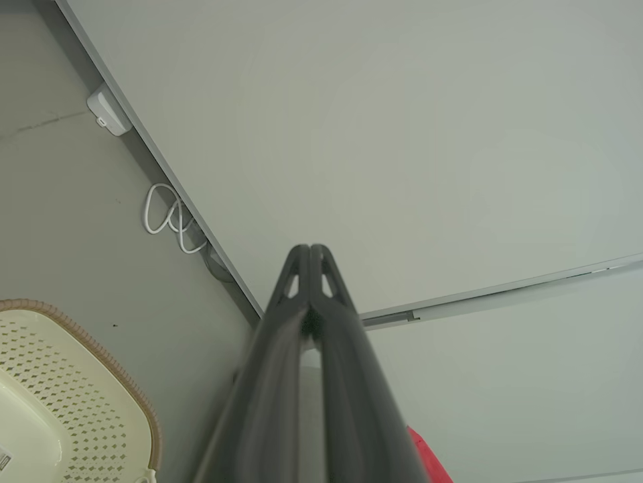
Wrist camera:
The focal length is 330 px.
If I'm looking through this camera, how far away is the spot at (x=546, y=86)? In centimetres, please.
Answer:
58.3cm.
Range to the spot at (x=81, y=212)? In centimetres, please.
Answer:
58.5cm.
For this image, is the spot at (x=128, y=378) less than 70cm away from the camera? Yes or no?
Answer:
Yes.
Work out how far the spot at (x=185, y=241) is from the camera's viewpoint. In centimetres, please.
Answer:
84.7cm.
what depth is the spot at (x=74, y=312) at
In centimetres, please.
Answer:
52.7cm.
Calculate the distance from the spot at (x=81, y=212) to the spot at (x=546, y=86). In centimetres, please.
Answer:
88.5cm.
